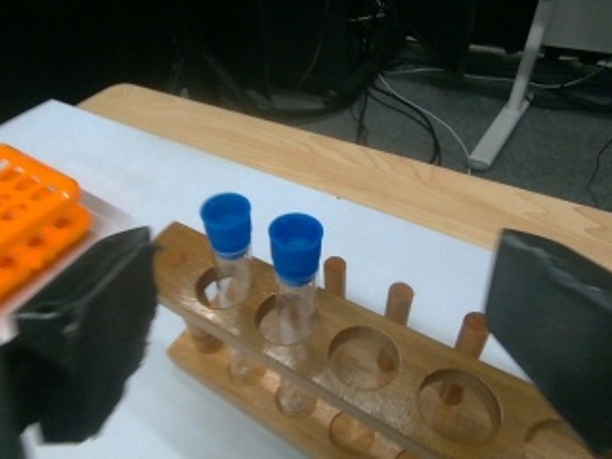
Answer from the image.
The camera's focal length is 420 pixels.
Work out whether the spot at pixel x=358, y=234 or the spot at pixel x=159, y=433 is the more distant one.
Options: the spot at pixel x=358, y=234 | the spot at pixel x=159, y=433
the spot at pixel x=358, y=234

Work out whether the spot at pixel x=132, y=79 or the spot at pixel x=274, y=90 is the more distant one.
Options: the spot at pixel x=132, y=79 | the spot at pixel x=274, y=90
the spot at pixel x=274, y=90

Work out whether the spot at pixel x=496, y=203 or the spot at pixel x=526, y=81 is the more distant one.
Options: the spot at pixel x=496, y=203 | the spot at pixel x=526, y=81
the spot at pixel x=526, y=81

